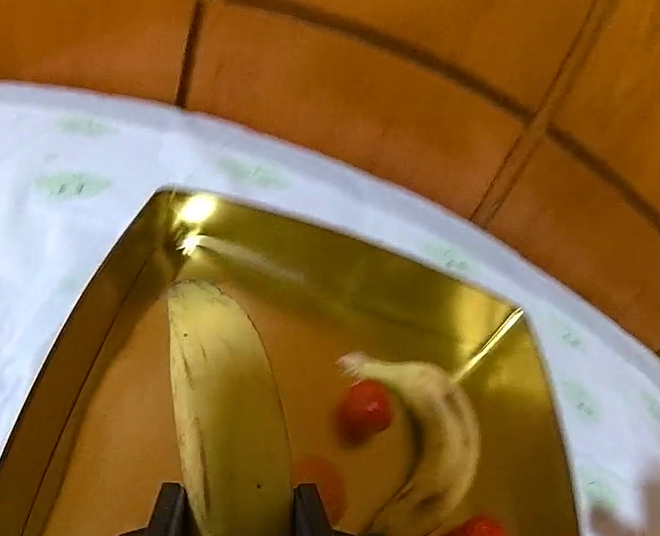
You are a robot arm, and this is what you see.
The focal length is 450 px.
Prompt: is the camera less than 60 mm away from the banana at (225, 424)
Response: no

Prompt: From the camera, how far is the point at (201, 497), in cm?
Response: Somewhere near 9.0 cm.

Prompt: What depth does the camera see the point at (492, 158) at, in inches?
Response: Depth: 19.2 in.

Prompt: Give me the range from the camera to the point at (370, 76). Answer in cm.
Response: 46.1 cm, roughly.

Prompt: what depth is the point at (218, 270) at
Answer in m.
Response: Depth: 0.296 m.

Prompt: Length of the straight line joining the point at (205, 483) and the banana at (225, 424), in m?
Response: About 0.015 m, straight-line.

